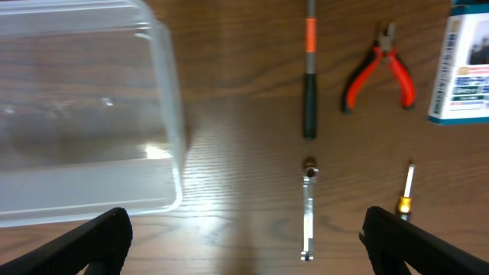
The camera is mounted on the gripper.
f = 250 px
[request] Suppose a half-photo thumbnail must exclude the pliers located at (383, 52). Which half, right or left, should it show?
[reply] left
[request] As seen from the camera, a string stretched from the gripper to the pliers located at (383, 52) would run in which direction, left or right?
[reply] right
